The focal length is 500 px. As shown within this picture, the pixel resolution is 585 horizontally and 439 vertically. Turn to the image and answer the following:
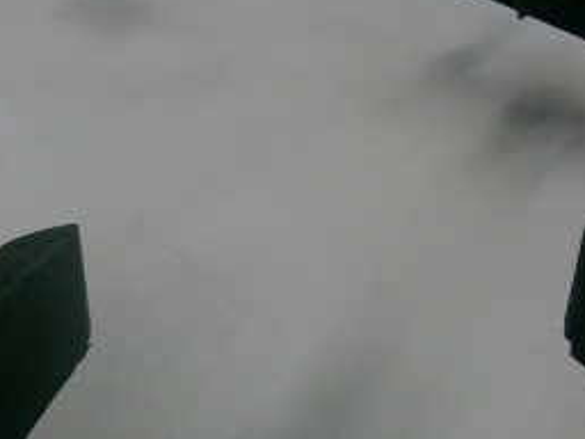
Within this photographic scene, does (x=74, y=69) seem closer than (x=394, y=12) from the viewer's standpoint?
Yes

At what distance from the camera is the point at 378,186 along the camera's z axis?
0.26 meters

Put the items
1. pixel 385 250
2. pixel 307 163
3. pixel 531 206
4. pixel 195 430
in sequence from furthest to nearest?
pixel 531 206
pixel 307 163
pixel 385 250
pixel 195 430

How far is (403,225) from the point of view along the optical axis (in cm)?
23.9

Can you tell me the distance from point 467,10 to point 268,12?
9.52 inches

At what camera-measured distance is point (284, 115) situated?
281 millimetres

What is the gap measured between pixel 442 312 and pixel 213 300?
94 mm

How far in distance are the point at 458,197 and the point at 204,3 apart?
0.23 metres

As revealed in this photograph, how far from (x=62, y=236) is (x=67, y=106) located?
184 mm

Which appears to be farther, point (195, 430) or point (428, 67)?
point (428, 67)

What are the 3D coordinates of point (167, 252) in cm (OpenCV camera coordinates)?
(-4.8, 1.3, 19.1)

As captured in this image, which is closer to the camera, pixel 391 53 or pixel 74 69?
pixel 74 69

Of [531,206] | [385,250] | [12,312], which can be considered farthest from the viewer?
[531,206]

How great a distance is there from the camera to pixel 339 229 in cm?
22.6

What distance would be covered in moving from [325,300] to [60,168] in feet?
0.41

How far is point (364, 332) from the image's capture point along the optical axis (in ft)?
0.62

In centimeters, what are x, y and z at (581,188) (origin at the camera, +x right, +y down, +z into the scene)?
(17.8, -1.9, 30.8)

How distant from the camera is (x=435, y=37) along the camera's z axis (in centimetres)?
42.7

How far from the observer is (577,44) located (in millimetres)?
512

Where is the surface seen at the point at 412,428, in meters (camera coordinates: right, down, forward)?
(0.040, 0.069, 0.167)

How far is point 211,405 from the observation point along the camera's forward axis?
15.4cm

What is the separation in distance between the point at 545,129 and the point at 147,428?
0.33 metres

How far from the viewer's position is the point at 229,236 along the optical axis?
0.21 metres
